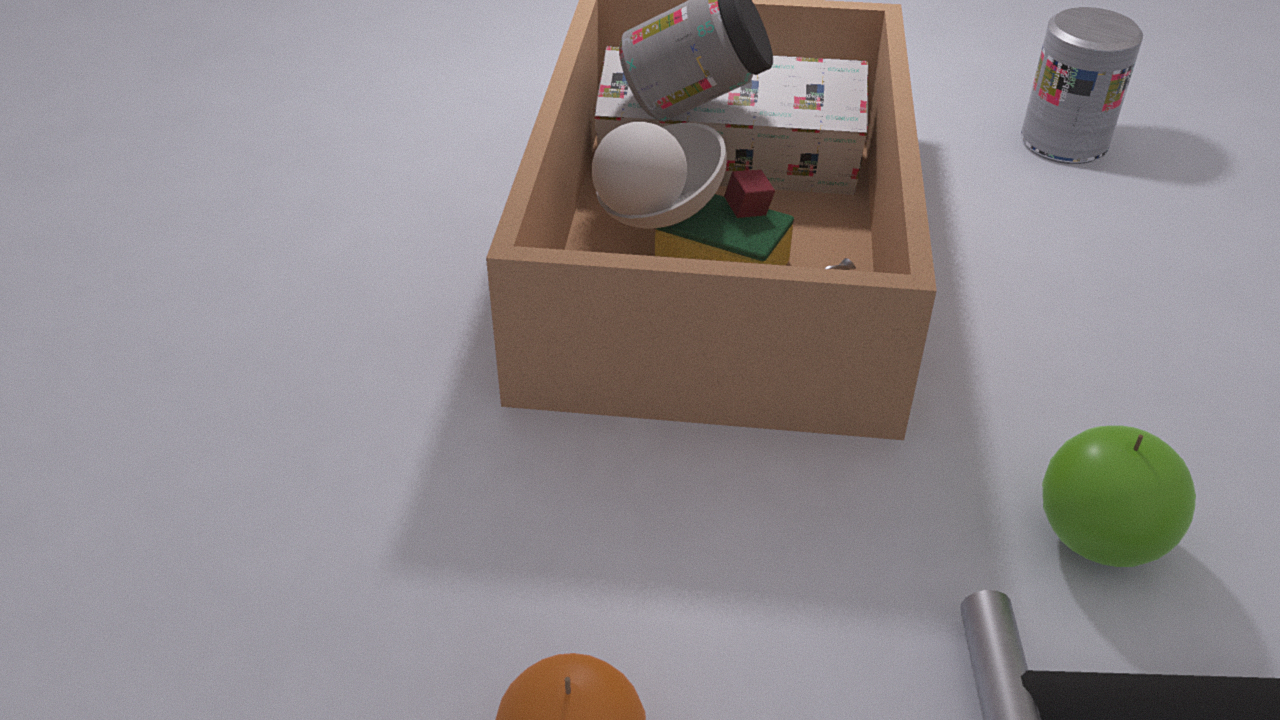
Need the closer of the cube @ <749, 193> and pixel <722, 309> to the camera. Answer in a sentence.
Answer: Between the cube @ <749, 193> and pixel <722, 309>, the one closer to the camera is pixel <722, 309>.
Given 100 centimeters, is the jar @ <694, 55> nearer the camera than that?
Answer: Yes
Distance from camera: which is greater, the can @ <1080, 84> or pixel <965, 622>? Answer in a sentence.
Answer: Seen from the camera, of the can @ <1080, 84> and pixel <965, 622> the further one is the can @ <1080, 84>.
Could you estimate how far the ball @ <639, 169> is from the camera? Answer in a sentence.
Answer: The distance from the camera to the ball @ <639, 169> is 78.8 centimeters.
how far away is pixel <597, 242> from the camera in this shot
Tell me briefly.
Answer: Pixel <597, 242> appears at a camera distance of 89.7 centimeters.
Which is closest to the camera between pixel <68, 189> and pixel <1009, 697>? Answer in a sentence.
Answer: Of pixel <68, 189> and pixel <1009, 697>, the shallower in depth is pixel <1009, 697>.
